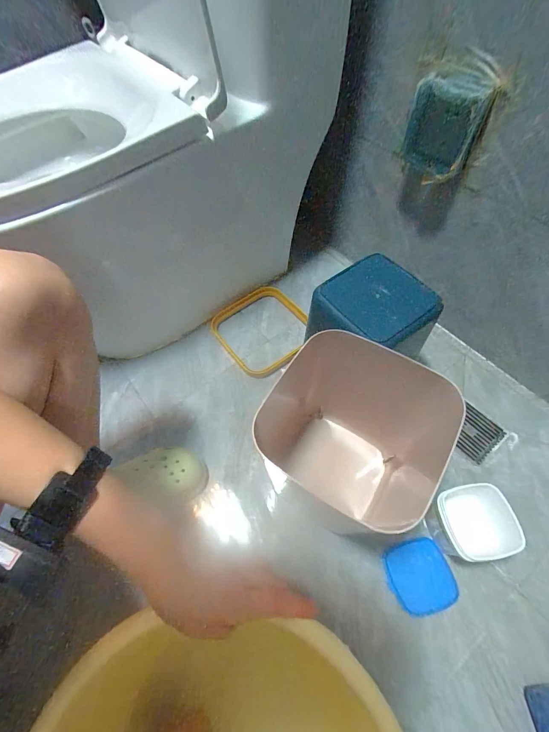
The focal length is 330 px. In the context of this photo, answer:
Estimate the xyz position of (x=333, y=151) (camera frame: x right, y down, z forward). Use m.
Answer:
(0.115, -0.427, 0.668)

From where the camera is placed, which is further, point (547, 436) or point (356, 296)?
point (547, 436)

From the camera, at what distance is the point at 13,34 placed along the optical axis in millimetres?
703

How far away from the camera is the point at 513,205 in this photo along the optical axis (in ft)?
1.79

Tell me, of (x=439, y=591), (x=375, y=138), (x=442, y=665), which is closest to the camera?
(x=442, y=665)

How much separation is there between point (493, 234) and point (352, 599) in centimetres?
64.9

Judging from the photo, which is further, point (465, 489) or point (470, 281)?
point (470, 281)

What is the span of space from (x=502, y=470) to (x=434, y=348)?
0.27 meters

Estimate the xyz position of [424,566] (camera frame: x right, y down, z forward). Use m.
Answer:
(0.233, 0.317, 0.534)

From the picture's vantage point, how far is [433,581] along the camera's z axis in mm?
524

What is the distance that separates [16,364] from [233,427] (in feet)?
1.37

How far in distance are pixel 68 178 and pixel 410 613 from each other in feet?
2.50

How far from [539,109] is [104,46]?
2.330 feet

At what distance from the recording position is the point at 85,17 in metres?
0.64

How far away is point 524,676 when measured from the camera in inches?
18.67

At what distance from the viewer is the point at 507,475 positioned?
60.8 cm

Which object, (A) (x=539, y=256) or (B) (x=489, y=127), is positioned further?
(A) (x=539, y=256)

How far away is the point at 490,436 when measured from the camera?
65.3cm

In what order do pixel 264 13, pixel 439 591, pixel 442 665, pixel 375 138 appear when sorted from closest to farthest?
pixel 264 13
pixel 442 665
pixel 439 591
pixel 375 138

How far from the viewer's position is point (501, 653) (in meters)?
0.49

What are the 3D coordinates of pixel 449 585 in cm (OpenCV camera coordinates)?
(26.7, 33.7, 52.2)

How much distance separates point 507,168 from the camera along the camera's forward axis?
1.696ft

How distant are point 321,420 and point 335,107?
0.55 m
